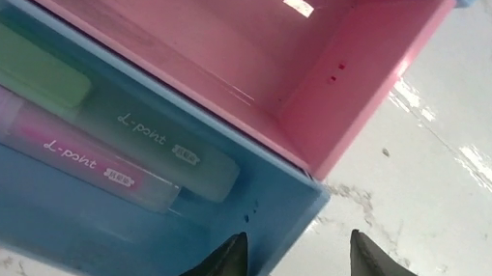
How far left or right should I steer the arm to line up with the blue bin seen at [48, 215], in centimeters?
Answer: left 8.5 cm
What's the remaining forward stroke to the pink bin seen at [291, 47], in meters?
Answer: 0.091 m
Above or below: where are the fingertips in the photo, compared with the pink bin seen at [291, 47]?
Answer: below
